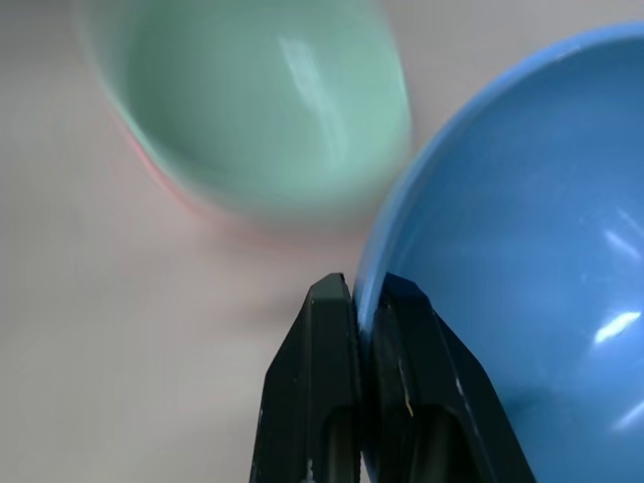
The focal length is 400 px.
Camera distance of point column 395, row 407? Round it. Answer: 6 cm.
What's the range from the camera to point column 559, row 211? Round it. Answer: 12 cm.
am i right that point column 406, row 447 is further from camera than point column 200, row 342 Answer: Nope.
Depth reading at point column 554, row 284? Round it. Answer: 13 cm.
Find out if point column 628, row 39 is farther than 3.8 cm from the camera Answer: Yep.
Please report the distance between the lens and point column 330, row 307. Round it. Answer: 7 cm.
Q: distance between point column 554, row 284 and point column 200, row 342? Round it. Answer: 15 cm.
